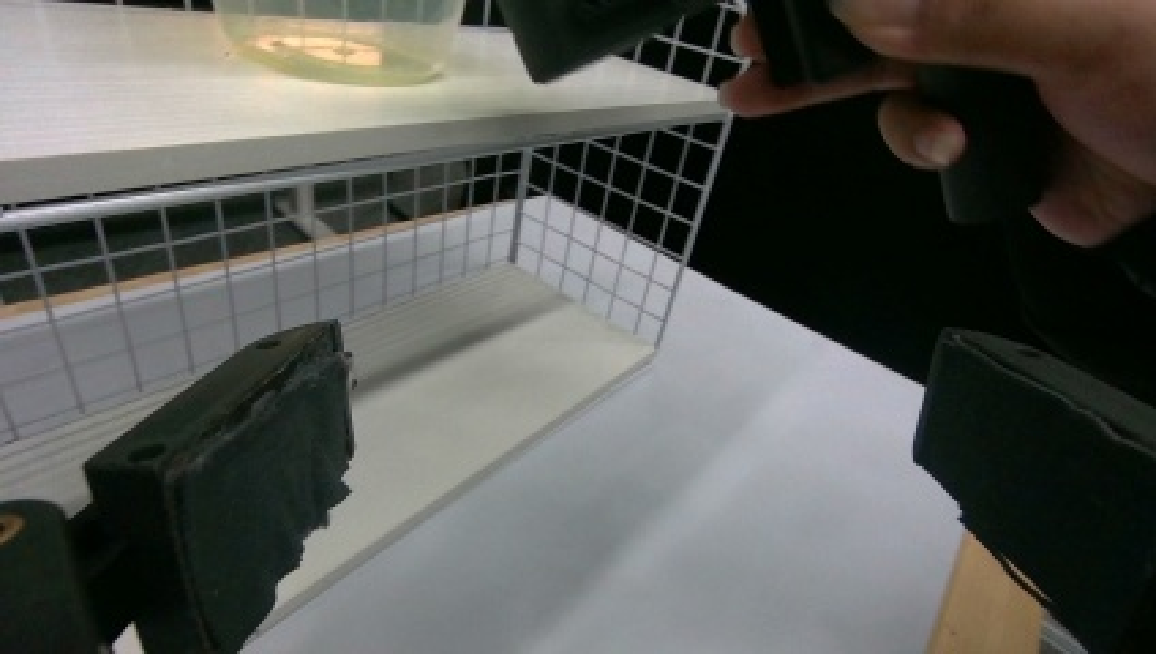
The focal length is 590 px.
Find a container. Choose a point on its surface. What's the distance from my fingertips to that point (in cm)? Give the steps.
Where the fingertips would meet: pixel (631, 361), depth ≈ 11.2 cm
Container: pixel (347, 42), depth ≈ 19.6 cm
Forward = object depth − fingertip depth = 19.6 − 11.2 = 8.4 cm
Right of the fingertips ≈ -8.7 cm
Down from the fingertips ≈ -10.2 cm
Distance = √(forward² + right² + down²) = √(8.4² + (-8.7)² + (-10.2)²) = 15.8 cm
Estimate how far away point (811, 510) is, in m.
0.35
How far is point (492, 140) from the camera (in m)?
0.20
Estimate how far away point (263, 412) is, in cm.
6.7
